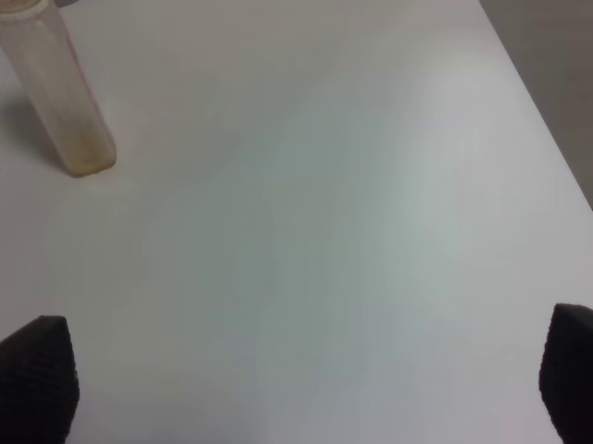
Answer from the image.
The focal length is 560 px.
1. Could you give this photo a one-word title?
Tabletop
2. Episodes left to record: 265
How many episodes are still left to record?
There are 265 episodes left to record.
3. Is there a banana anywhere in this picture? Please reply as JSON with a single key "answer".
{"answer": "no"}
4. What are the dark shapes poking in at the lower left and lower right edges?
The gripper's fingers
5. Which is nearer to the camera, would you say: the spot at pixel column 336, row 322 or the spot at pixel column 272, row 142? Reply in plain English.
The spot at pixel column 336, row 322 is nearer.
